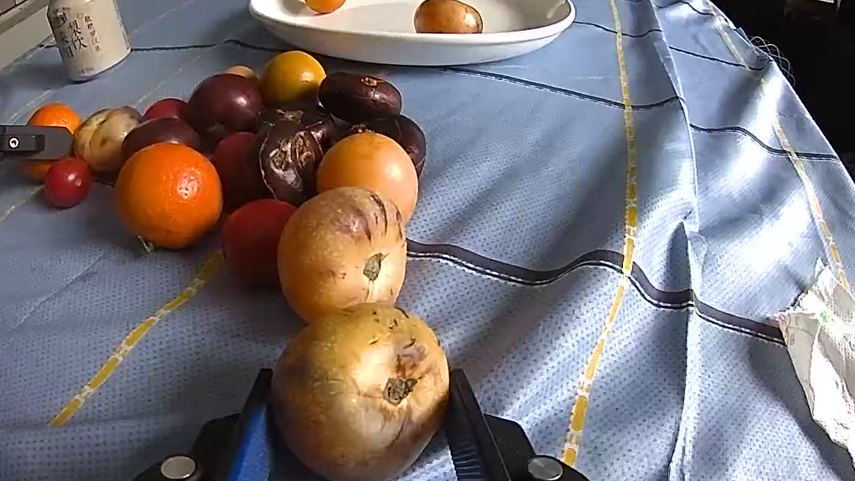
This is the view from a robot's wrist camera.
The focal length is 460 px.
The length of the brown fruit @ (354, 98) is about four centimetres.
The true width of the brown-yellow round fruit @ (359, 401) is four centimetres.
By my estimate, the white oval plate is thirty-three centimetres from the camera.
Of the brownish fruit @ (437, 13) and the brown fruit @ (354, 98), the camera is farther from the brownish fruit.
